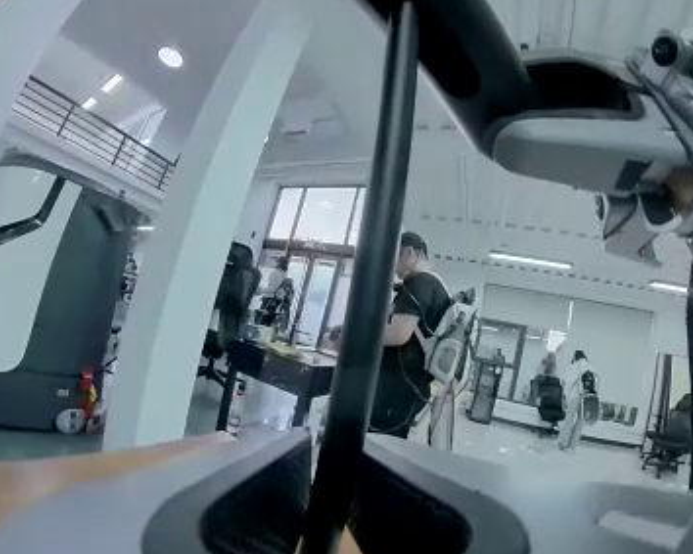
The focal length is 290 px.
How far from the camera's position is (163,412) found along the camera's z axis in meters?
0.858

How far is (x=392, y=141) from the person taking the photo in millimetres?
98

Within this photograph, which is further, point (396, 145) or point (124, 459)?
point (124, 459)

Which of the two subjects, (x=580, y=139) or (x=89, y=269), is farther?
(x=89, y=269)

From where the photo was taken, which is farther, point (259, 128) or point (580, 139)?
point (259, 128)

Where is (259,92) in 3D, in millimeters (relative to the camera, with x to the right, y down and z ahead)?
(-342, -751, 1062)

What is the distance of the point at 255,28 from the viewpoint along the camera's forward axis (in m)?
1.117

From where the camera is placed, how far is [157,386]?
837mm

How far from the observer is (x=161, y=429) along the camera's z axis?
2.803ft

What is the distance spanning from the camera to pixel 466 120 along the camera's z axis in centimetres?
12.4

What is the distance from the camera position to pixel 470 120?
124 millimetres

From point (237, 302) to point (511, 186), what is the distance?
2.953 metres

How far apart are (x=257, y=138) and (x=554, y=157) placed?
1.194m

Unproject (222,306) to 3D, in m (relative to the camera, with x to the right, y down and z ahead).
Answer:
(-0.901, 0.211, 2.025)

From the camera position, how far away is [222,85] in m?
1.055

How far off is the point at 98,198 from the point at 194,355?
75.1 cm

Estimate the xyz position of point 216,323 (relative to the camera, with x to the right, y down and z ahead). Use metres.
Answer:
(-0.948, 0.341, 2.014)

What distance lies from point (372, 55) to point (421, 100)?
0.553 metres

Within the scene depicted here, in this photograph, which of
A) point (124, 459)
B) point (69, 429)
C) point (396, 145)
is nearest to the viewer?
point (396, 145)

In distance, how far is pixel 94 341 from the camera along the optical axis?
98.6 cm

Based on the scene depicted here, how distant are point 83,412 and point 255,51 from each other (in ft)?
5.551

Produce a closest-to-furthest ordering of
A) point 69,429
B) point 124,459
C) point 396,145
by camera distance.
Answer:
point 396,145
point 124,459
point 69,429

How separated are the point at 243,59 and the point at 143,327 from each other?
1.144m
